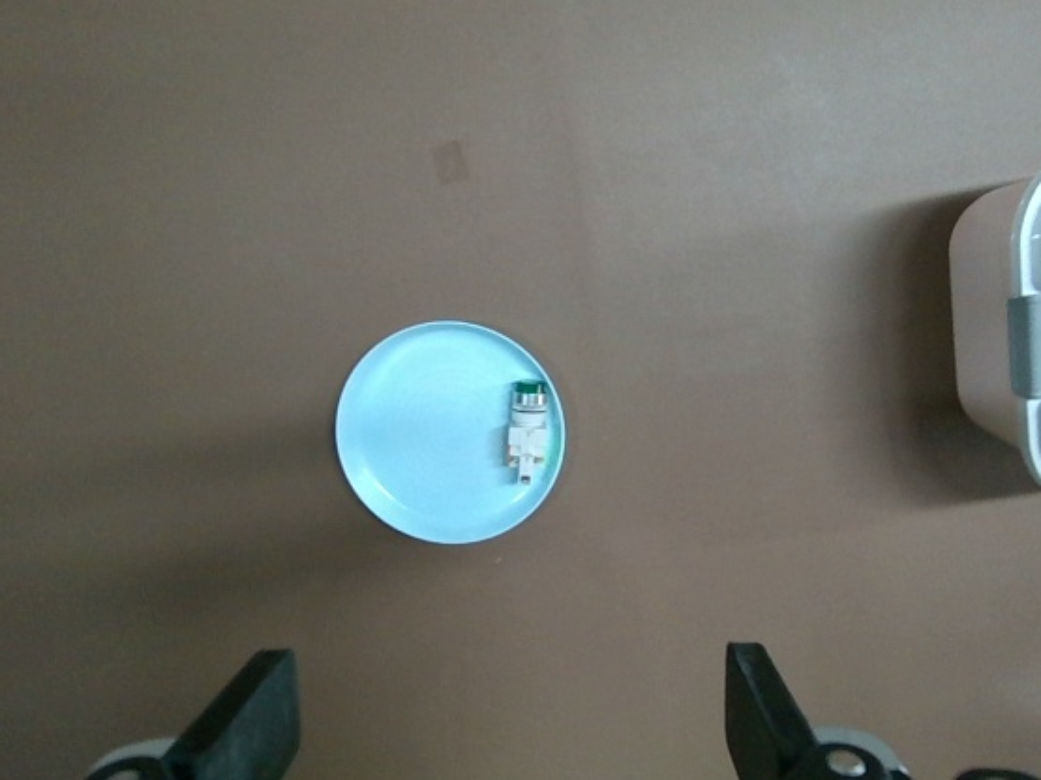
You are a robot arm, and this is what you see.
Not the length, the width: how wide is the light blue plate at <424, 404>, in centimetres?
About 18.5 cm.

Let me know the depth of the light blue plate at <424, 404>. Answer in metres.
About 0.597 m.

